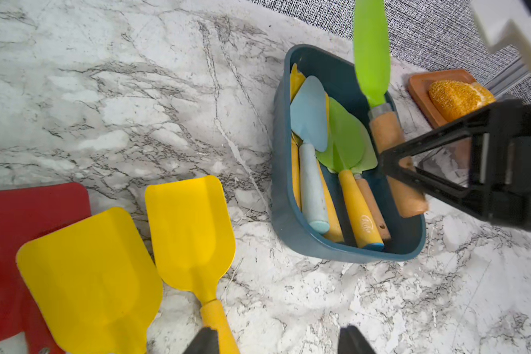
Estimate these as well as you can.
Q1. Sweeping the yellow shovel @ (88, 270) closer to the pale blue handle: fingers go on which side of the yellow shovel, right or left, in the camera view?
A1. left

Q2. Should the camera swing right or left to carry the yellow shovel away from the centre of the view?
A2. right

